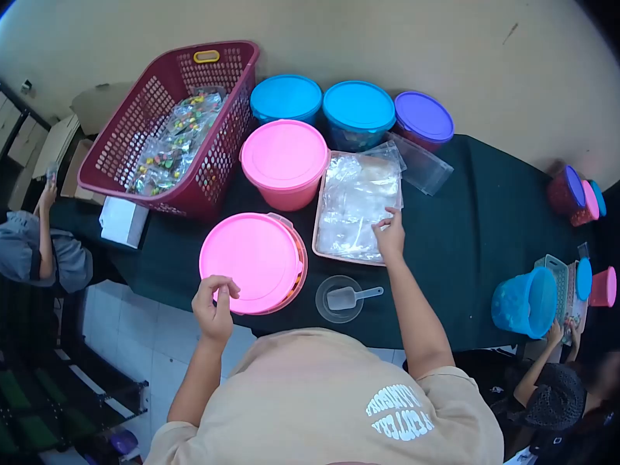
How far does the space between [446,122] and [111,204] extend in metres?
1.270

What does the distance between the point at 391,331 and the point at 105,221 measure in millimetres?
1120

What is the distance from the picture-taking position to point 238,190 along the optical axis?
2.353ft

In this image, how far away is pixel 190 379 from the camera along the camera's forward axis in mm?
312

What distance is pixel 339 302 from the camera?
60.9 cm

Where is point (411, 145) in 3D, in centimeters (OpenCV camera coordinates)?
(31.3, -26.3, 64.4)

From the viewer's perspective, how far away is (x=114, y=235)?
66.9cm

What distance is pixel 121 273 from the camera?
0.656 metres

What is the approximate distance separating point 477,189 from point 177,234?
3.428 ft

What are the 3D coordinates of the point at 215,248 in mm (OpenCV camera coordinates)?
(-197, 33, 465)

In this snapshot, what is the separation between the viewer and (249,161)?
0.550 m

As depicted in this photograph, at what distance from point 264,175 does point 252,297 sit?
283mm

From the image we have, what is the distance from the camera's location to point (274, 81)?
2.025ft

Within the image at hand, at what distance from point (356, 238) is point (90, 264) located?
105.0 cm

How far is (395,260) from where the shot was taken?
0.498m

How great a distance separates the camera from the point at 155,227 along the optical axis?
0.692 m

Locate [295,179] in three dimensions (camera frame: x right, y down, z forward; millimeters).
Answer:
(-32, -122, 545)
